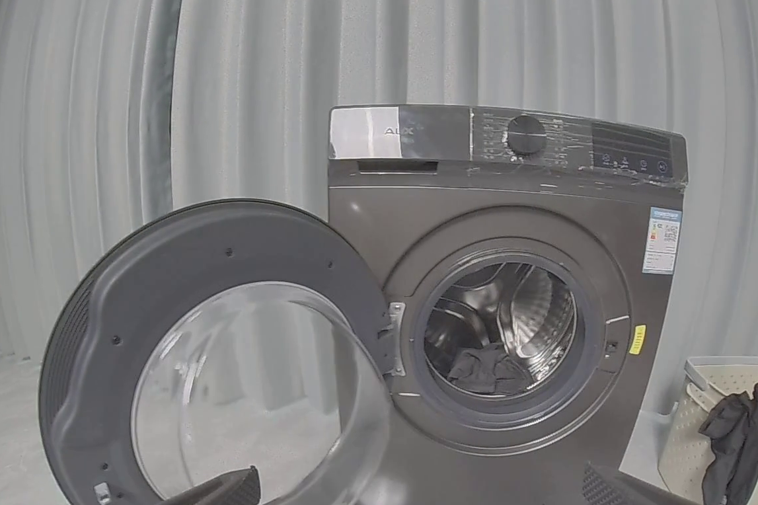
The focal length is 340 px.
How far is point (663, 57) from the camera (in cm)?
73.5
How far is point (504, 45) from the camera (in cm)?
84.9
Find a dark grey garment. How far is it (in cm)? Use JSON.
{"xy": [491, 373], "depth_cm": 69.9}
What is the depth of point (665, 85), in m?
0.760
